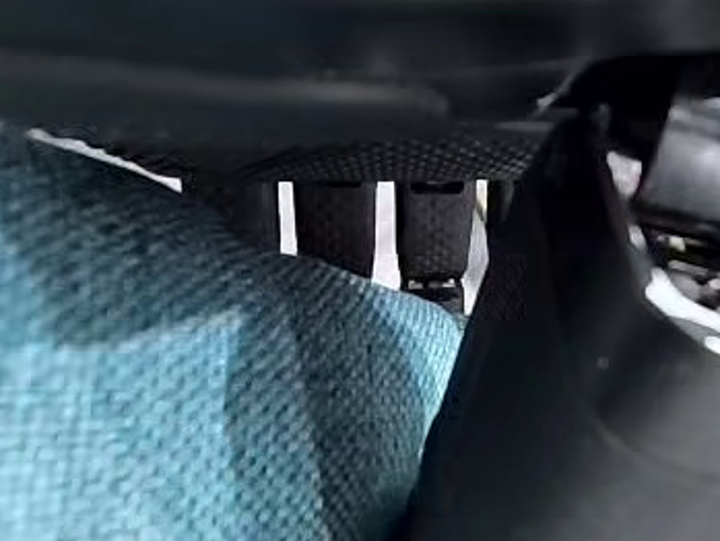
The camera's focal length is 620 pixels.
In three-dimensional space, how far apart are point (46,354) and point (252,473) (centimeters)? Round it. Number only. 3
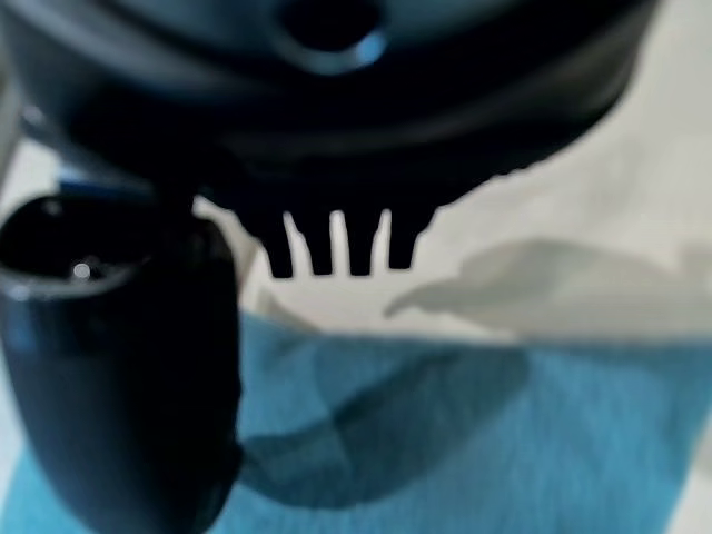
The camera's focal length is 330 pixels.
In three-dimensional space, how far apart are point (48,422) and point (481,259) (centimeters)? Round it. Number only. 24
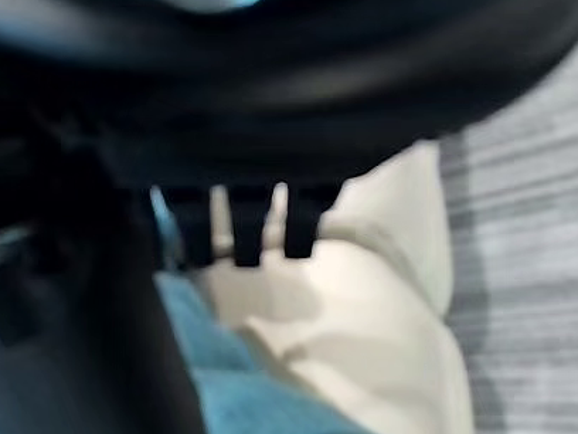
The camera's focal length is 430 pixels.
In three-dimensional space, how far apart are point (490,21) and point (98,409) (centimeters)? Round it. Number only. 8
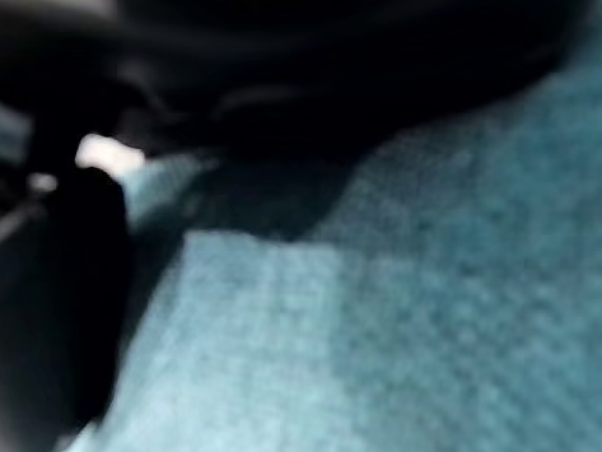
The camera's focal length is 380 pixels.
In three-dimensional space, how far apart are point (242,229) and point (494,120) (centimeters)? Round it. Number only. 5
